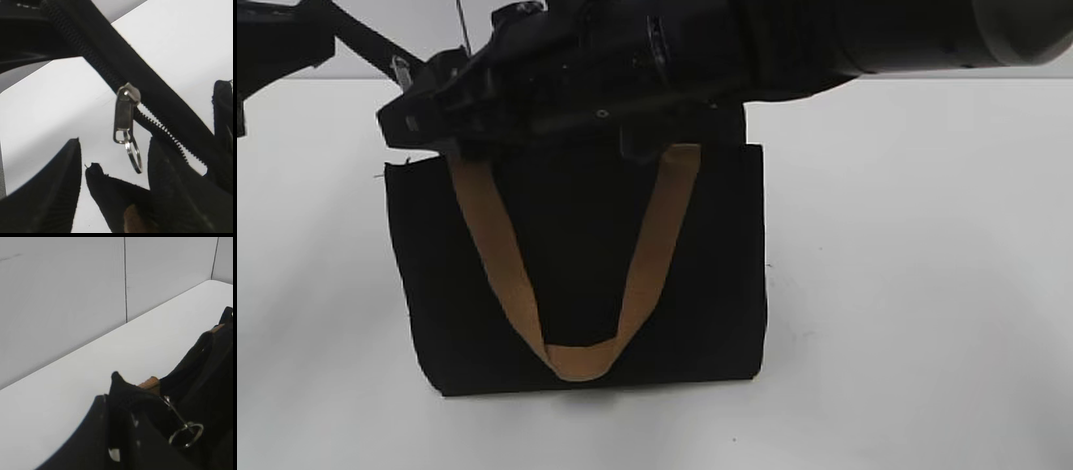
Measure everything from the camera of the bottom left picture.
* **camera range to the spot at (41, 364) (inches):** 19.9
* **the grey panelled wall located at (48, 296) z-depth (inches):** 17.5
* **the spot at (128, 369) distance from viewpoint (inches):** 19.1
